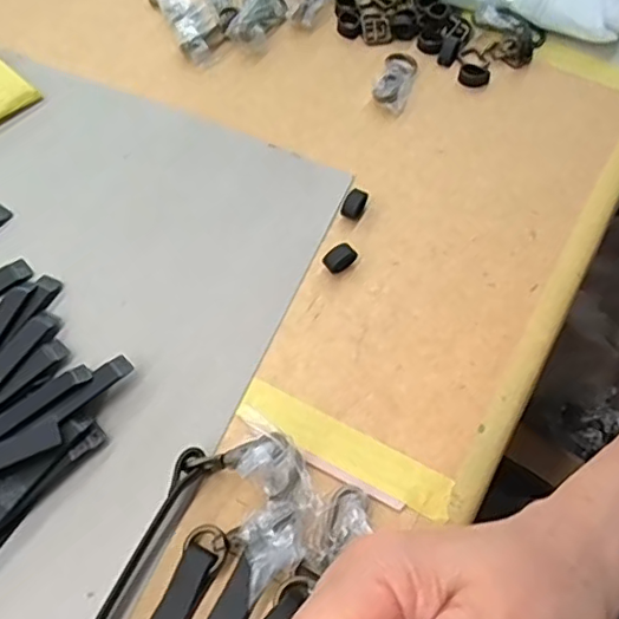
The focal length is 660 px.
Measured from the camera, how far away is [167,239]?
1.376 ft

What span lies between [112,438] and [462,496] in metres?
0.189

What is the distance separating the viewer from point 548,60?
20.04 inches

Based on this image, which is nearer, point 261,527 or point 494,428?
point 261,527

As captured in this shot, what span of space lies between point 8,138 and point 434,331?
0.311 metres

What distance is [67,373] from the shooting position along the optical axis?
1.181 feet

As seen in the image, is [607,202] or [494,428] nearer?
[494,428]

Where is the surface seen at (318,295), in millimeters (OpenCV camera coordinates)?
(5, -8, 403)

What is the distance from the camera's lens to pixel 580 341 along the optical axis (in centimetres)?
99.5

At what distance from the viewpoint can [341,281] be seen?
0.407 meters

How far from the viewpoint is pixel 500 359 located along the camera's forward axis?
1.251 feet

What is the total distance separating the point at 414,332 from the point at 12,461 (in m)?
0.227

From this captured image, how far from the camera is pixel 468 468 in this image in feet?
1.147

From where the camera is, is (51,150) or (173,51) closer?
(51,150)

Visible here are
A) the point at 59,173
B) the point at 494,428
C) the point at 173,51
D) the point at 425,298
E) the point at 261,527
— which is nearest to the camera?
the point at 261,527

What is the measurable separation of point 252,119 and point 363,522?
0.964 ft

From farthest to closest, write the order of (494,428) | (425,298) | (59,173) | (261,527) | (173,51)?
(173,51) → (59,173) → (425,298) → (494,428) → (261,527)

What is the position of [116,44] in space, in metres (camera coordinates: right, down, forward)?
(-0.145, -0.200, 0.498)

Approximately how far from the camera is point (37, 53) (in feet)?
1.615

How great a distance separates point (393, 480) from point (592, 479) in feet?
0.393

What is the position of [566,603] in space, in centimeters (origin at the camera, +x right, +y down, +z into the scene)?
(7.7, 8.8, 19.7)

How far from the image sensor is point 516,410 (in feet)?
1.214

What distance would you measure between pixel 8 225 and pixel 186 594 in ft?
0.832
